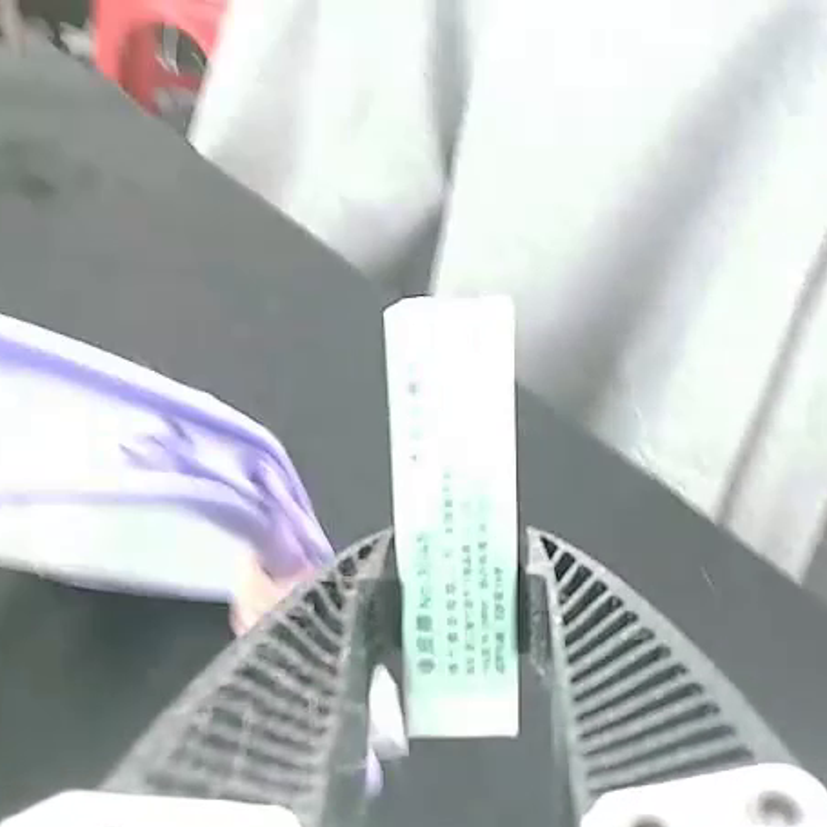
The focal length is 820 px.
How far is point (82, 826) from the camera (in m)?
0.074
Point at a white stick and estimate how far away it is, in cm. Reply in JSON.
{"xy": [455, 528], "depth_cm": 12.5}
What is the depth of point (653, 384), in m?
0.716
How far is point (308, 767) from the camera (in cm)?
8.8
